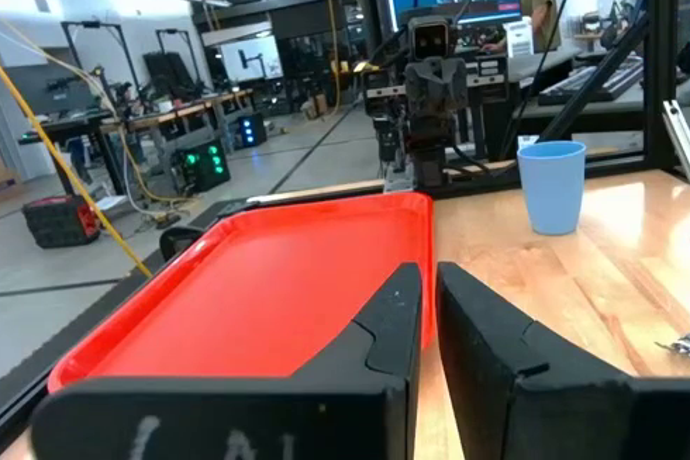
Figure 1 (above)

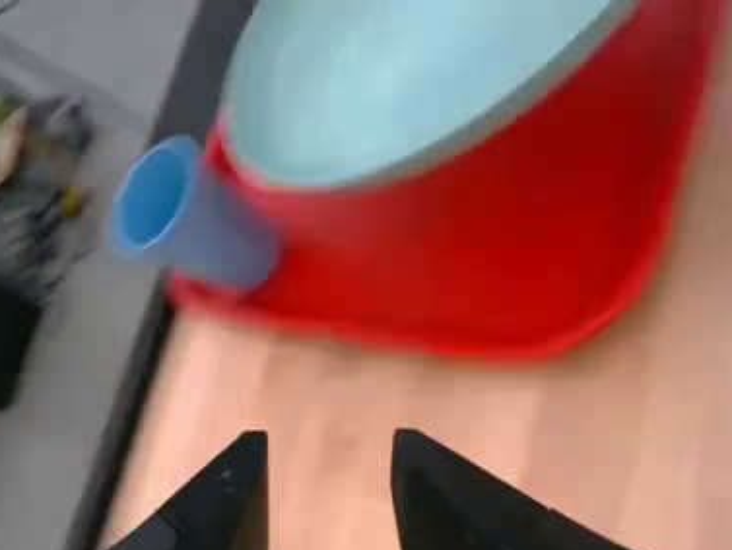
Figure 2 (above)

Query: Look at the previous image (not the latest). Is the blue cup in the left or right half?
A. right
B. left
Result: A.
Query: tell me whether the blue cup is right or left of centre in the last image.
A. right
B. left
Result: B.
